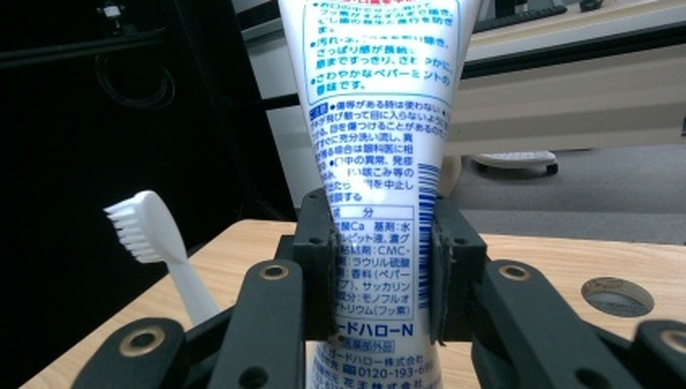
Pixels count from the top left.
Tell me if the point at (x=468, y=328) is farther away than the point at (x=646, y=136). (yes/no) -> no
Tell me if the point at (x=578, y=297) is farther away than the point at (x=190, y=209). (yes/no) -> no
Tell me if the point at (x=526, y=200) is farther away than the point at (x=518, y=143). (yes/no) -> yes
